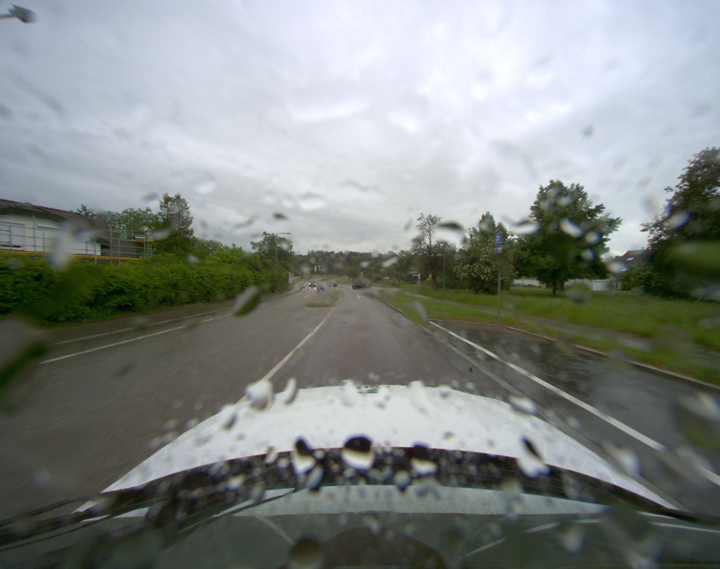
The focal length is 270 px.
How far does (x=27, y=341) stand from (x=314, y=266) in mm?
13685

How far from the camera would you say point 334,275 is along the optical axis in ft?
65.8

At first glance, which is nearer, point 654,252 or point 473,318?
point 473,318

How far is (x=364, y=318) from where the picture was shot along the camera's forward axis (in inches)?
499

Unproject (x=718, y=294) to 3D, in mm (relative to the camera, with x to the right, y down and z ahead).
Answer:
(20268, 656, 15439)

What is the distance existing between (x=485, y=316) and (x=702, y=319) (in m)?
5.90

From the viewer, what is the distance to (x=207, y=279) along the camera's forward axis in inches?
735

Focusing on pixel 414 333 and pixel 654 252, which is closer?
pixel 414 333

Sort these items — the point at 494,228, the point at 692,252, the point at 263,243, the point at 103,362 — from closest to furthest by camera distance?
the point at 103,362 < the point at 692,252 < the point at 494,228 < the point at 263,243

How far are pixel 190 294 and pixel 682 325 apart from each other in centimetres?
2168

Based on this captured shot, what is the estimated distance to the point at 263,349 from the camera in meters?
6.63

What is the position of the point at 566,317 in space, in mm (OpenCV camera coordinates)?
(7822, 1325, 10473)

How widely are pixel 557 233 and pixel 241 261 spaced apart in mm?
28956

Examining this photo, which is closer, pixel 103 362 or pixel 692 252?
pixel 103 362

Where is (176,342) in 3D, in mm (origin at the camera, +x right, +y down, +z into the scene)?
(-5473, 1701, 7833)

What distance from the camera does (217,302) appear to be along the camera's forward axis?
66.5ft

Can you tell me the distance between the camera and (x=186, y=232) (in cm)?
1909

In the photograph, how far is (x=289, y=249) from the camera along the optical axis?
68.5 meters

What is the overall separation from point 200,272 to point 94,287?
7472 millimetres

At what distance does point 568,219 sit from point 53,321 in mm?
27714

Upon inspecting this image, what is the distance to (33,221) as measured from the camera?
56.2 ft

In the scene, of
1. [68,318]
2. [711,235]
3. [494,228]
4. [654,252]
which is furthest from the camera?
[494,228]

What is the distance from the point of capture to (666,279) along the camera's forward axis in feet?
68.0
